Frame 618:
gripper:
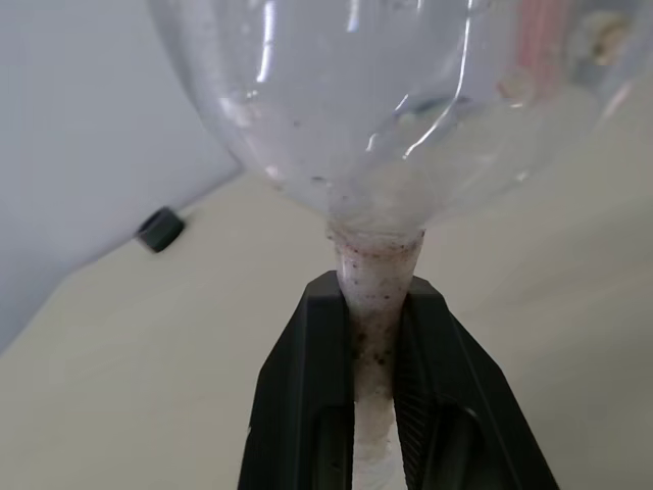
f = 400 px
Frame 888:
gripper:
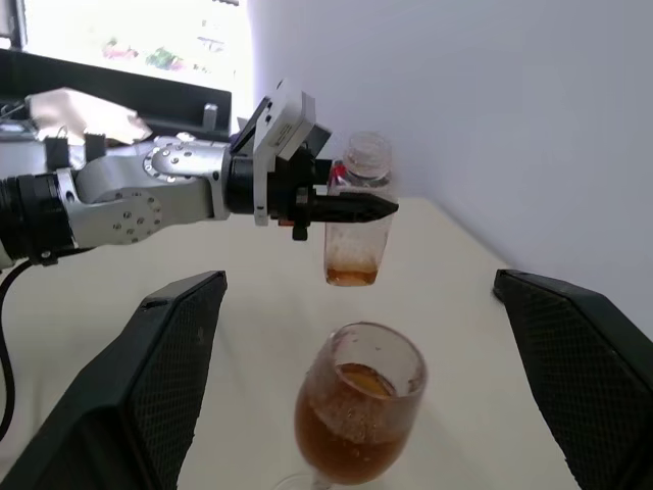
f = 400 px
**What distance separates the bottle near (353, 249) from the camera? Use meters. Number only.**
0.363

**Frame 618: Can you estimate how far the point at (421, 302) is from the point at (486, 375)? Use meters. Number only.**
0.017

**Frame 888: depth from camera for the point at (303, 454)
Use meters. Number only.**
0.232

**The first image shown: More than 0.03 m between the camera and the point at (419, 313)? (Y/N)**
Y

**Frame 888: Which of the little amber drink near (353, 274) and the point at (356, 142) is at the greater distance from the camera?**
little amber drink near (353, 274)

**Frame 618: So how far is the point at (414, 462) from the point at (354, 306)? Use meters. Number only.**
0.028

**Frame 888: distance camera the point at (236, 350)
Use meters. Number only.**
0.418

